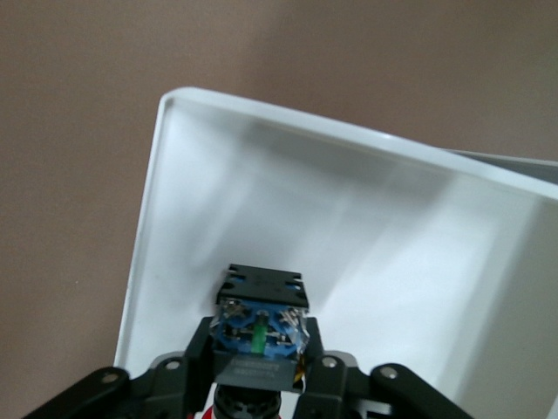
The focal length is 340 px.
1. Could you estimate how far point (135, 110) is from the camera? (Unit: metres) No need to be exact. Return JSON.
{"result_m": 0.27}
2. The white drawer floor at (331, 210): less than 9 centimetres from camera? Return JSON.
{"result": false}
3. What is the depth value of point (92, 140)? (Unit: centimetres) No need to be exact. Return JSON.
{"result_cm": 27}
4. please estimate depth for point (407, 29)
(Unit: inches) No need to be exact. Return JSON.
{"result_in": 12}
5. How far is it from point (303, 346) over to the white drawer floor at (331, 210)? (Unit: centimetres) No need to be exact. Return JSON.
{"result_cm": 7}
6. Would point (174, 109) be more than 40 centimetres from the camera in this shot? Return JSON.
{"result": false}
